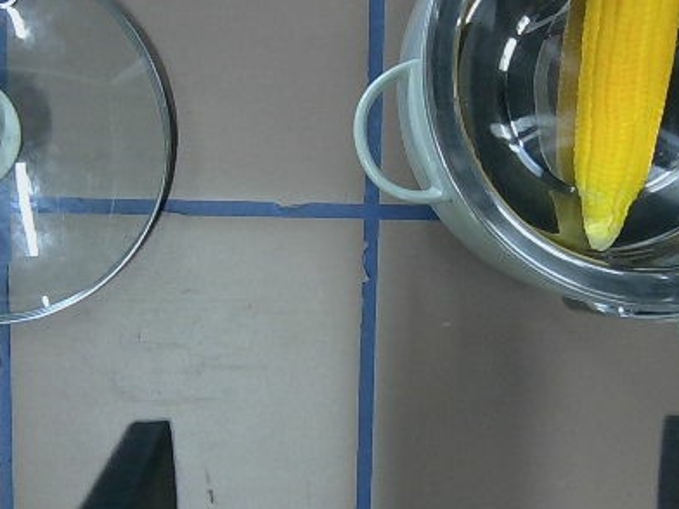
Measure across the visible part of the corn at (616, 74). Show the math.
Physical span ≈ 4.7 cm
Edge pixels: (579, 70), (668, 81)
Apparent span = √((668 - 579)² + (81 - 70)²) = 90 px
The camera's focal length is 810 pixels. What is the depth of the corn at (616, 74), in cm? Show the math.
Distance from the camera = focal length · physical span / apparent span = 810 · 4.7 / 90 = 42.3 cm
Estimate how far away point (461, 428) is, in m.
0.54
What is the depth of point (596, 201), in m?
0.45
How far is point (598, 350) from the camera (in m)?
0.54
